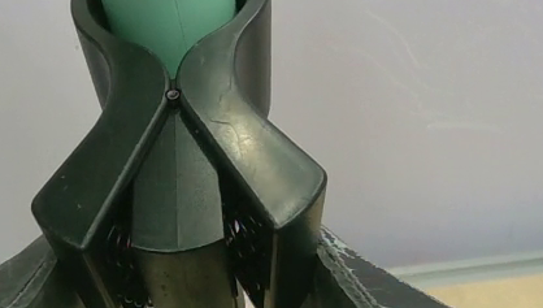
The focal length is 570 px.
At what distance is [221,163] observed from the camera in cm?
9.8

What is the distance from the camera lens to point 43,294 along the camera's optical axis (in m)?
0.09

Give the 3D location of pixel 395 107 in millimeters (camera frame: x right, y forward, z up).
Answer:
(104, 501, 40)

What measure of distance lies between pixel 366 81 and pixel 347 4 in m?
0.07

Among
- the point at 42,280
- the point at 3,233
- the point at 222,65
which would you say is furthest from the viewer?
the point at 3,233

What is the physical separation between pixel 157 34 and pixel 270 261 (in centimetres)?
5.6

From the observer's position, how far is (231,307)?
0.11m

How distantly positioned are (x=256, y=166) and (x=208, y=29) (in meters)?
0.04

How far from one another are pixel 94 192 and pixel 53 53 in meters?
0.35

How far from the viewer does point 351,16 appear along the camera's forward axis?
1.473 ft

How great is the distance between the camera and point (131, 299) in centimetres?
10.4

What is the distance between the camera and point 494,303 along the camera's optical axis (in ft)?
1.68

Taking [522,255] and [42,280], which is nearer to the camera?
[42,280]

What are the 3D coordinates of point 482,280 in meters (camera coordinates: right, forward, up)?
(0.190, 0.541, -0.115)

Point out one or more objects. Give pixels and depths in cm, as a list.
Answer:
- clip (211, 137): 10.1 cm

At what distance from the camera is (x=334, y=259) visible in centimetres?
10.3

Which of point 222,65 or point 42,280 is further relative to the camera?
point 222,65

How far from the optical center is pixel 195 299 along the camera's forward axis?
102mm
